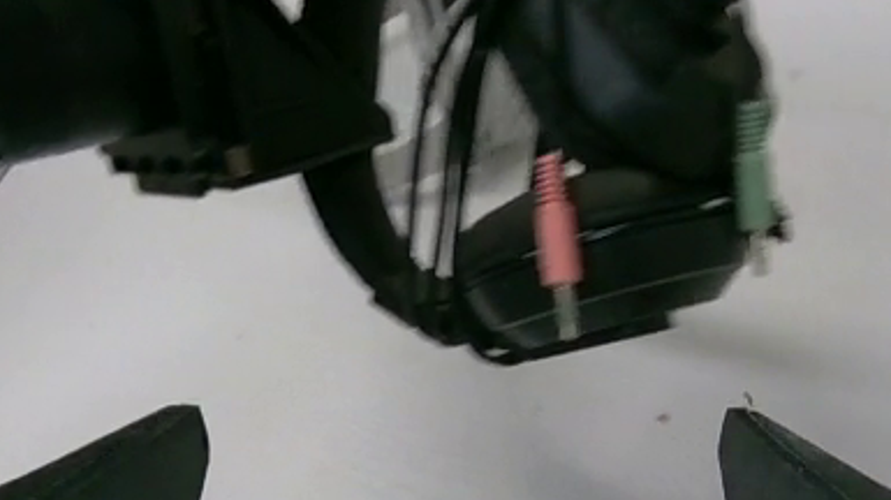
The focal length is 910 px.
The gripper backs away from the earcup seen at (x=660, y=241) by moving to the left.
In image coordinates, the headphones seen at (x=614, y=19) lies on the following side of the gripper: right.
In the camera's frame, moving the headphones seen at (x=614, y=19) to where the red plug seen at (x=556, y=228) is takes 15 mm to the left, 55 mm down and 4 mm back.
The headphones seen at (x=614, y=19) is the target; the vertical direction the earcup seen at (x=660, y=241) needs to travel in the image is up.
